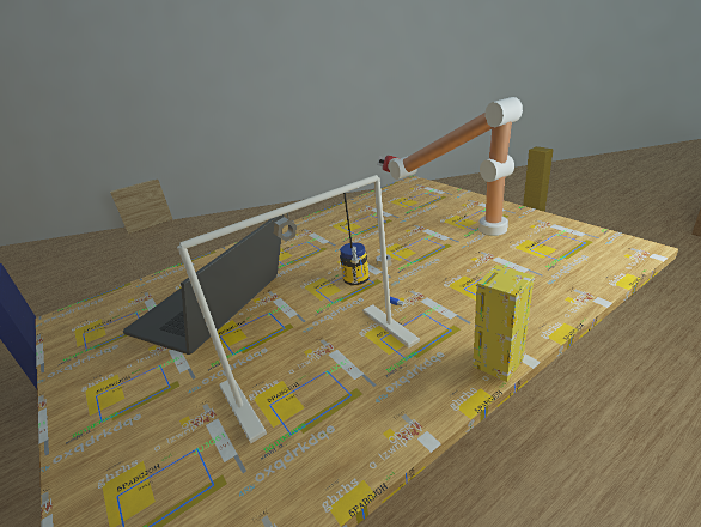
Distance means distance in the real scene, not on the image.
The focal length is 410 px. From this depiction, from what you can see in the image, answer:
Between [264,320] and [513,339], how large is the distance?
0.557 m

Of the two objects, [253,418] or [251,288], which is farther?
[251,288]

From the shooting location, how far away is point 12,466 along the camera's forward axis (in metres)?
1.565

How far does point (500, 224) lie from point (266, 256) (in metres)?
0.669

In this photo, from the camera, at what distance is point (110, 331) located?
1006 millimetres

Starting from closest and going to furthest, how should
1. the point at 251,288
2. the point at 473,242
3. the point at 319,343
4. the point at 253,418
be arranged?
the point at 253,418, the point at 319,343, the point at 251,288, the point at 473,242

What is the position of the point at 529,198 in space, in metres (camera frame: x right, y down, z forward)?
(1.026, -0.374, 2.342)

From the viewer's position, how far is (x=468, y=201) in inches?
56.17

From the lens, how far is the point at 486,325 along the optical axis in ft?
2.291

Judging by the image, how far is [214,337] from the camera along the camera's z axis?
25.60 inches

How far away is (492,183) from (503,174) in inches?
1.51

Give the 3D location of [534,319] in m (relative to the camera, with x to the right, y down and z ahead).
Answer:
(0.388, 0.118, 0.861)

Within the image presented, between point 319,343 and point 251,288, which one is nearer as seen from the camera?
point 319,343

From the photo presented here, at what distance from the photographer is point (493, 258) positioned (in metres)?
1.089

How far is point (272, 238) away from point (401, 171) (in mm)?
507

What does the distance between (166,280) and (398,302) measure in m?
0.695

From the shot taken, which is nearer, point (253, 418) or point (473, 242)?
point (253, 418)

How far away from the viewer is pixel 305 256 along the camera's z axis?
3.999 ft

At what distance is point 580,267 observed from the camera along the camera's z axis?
3.292ft

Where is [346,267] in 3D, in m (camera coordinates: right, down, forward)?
(-0.011, 0.011, 1.024)

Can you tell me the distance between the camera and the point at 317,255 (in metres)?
1.217

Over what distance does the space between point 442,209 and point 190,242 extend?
99.9cm

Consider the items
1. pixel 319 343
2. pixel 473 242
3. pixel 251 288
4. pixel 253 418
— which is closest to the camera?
pixel 253 418
